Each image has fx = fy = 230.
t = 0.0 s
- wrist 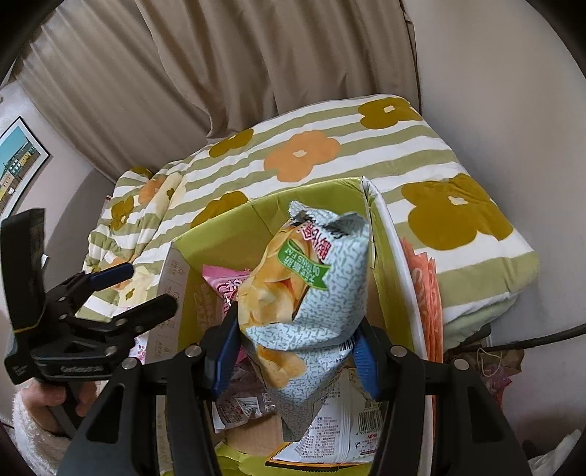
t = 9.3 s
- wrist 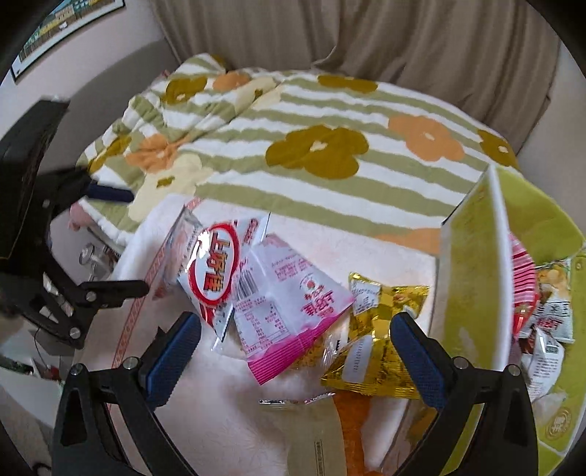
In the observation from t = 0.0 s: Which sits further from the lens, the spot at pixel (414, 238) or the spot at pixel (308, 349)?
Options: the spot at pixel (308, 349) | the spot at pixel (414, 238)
the spot at pixel (414, 238)
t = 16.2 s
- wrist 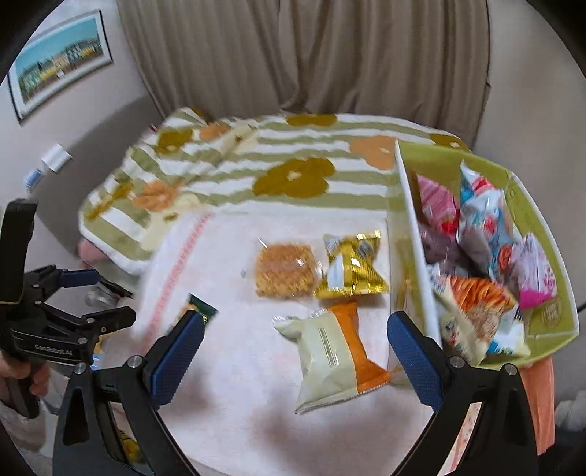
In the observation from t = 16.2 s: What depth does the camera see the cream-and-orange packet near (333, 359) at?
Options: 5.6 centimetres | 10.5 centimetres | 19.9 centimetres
19.9 centimetres
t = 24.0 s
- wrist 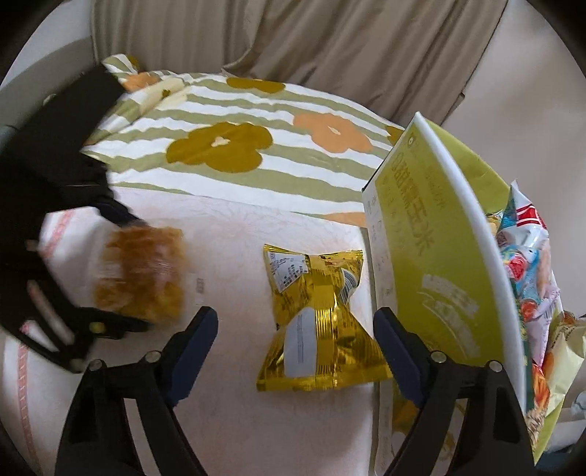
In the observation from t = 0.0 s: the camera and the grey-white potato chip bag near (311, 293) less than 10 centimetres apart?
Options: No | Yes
Yes
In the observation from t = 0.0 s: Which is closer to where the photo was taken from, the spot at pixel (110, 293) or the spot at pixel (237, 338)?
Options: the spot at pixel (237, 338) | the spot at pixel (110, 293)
the spot at pixel (237, 338)
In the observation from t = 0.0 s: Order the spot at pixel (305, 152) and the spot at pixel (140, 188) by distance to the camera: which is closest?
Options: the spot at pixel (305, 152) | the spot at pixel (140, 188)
the spot at pixel (305, 152)
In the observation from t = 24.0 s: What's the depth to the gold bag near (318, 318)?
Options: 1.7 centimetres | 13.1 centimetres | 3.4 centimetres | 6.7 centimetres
13.1 centimetres
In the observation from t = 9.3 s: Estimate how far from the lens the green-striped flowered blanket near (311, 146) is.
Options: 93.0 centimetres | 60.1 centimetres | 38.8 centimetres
60.1 centimetres
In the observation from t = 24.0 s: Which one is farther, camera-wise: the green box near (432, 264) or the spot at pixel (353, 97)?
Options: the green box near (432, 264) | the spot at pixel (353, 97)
the spot at pixel (353, 97)
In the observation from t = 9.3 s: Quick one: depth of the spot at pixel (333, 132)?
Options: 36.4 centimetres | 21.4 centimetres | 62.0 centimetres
62.0 centimetres
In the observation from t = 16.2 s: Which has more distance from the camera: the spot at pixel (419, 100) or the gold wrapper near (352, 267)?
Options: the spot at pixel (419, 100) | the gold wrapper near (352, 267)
the spot at pixel (419, 100)
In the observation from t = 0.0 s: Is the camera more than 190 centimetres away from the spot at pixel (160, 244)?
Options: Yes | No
No
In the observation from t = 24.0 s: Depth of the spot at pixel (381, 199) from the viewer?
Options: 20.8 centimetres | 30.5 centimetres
20.8 centimetres
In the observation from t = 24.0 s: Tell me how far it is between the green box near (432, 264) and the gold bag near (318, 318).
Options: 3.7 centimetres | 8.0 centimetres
8.0 centimetres
